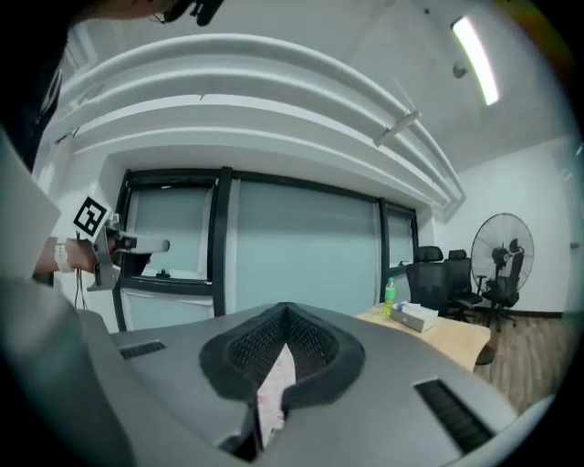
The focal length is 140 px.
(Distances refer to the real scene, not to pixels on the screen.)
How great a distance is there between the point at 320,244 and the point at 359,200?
28.68 inches

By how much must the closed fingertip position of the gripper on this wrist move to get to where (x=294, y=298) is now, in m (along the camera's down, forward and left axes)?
(0.479, 0.979, -0.041)

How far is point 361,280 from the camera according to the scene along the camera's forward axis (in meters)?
1.31

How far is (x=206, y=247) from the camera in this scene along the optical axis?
912 millimetres

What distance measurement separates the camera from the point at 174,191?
0.86 meters

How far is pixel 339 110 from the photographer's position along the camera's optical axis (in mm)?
636

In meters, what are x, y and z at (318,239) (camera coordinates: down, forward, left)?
(0.040, 1.208, -0.247)

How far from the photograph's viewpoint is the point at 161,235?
81.4 centimetres

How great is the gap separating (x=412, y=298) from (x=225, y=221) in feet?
6.01

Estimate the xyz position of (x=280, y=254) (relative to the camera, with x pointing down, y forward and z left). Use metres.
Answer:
(0.161, 1.096, 0.077)

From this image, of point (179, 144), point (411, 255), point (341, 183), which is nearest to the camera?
point (179, 144)

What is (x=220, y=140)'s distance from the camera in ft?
2.27

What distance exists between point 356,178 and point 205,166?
47.69 inches

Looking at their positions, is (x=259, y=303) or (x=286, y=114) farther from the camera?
(x=259, y=303)

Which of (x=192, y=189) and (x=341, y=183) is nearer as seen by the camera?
(x=192, y=189)

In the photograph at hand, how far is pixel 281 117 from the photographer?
0.73 m

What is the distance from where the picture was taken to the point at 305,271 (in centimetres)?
114.1

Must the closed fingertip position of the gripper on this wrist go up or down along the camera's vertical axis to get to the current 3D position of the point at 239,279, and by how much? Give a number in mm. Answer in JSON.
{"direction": "down", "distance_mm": 286}

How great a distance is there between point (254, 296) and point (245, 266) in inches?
9.66

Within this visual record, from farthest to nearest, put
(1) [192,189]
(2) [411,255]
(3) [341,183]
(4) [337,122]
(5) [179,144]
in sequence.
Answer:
(2) [411,255], (3) [341,183], (1) [192,189], (4) [337,122], (5) [179,144]

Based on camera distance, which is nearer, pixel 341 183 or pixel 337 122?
pixel 337 122

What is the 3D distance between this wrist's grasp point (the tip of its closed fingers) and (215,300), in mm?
961

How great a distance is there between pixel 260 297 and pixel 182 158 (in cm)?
117.8

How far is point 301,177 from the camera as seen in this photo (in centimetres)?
110.2

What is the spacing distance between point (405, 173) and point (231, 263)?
6.374 feet

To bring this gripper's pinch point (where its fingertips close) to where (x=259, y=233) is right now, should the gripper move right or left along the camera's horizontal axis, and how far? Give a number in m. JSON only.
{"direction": "left", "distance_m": 0.234}

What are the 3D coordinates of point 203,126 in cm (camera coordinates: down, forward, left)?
(-71.3, 67.4, 56.5)
